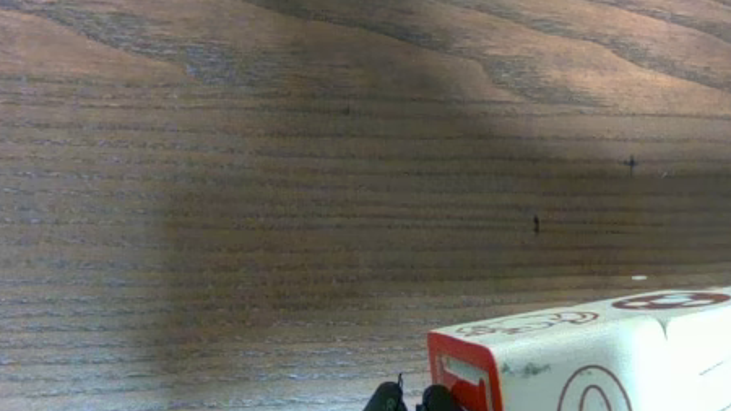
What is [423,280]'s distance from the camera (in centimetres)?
14.1

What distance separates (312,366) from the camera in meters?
0.134

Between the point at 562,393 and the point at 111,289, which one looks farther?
the point at 111,289

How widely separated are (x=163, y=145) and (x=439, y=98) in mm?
72

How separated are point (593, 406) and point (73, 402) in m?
0.113

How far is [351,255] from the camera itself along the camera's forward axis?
13.8 cm

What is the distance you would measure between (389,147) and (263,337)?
59mm

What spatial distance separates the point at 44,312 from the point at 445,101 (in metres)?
0.111

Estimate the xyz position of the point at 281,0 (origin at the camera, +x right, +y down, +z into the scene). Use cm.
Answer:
(-2.1, -5.3, 14.1)

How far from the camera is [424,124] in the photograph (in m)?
0.145

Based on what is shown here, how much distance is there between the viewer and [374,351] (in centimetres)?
13.7

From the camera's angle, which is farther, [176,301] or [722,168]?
[722,168]

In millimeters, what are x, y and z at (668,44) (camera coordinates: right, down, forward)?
(97, -52, 162)

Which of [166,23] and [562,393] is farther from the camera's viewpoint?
[166,23]

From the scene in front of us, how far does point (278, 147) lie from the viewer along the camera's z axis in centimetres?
13.8

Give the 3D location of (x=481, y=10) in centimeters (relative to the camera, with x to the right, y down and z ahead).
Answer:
(3.4, -5.6, 15.1)

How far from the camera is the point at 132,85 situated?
13.3cm

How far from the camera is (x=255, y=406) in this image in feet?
0.430

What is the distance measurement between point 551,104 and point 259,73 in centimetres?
8.3

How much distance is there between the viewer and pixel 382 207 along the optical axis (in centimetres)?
14.1

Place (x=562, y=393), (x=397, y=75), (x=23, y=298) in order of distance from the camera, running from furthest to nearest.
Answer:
(x=397, y=75), (x=23, y=298), (x=562, y=393)

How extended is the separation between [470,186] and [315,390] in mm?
68

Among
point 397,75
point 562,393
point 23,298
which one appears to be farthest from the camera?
point 397,75
